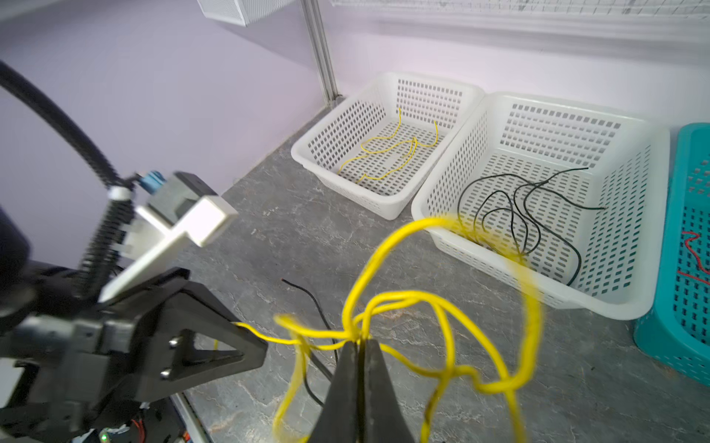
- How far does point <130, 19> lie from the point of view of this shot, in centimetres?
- The camera is 43.2cm from point <130, 19>.
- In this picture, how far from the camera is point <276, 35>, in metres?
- The depth is 0.640m.
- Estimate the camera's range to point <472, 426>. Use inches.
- Roughly 11.5in from the viewpoint.
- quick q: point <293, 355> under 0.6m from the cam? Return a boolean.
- true
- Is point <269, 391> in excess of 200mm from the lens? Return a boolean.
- true
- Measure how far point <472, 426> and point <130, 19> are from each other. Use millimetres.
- Roughly 778mm in a straight line.
